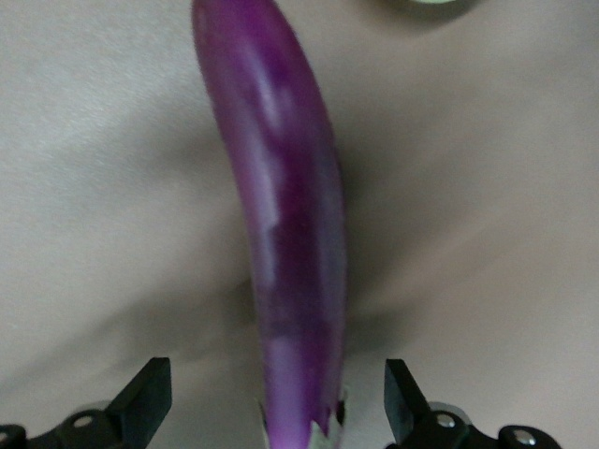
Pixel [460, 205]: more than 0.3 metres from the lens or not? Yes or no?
No
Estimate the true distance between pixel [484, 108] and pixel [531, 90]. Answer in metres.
0.028 metres
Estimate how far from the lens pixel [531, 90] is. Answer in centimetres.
18.4 centimetres
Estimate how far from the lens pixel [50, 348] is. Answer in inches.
6.3 inches
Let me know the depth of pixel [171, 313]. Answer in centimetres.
16.9 centimetres
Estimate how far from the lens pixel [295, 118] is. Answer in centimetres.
12.5 centimetres
